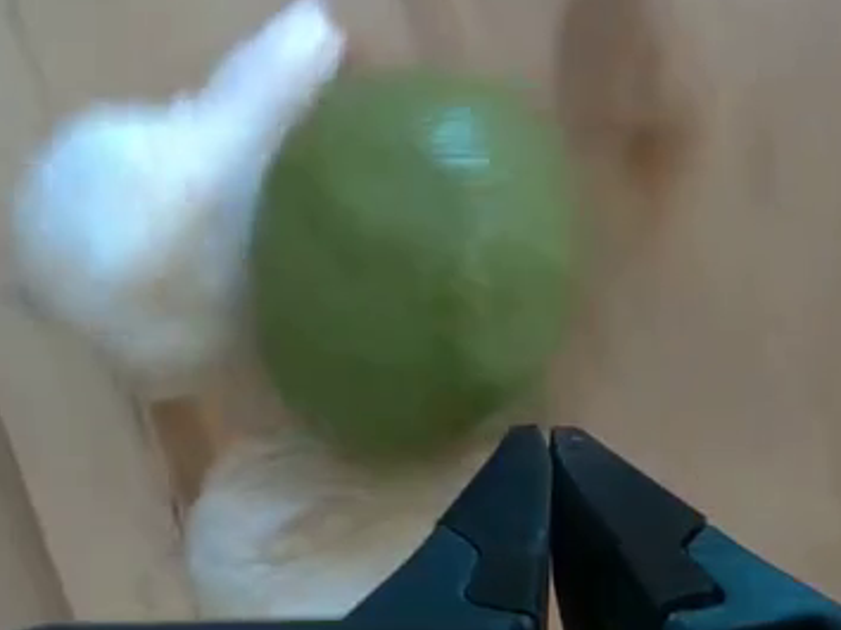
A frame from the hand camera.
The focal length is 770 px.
- Pulling a string tight with the green fruit near column 414, row 231 as the anchor and the whitish garlic bulb near column 141, row 186 as the far end, which way does it stretch in the image, left or right?
- Left
- Should I advise someone starting from the green fruit near column 414, row 231 to search to the left in the image for the whitish garlic bulb near column 141, row 186?
- Yes
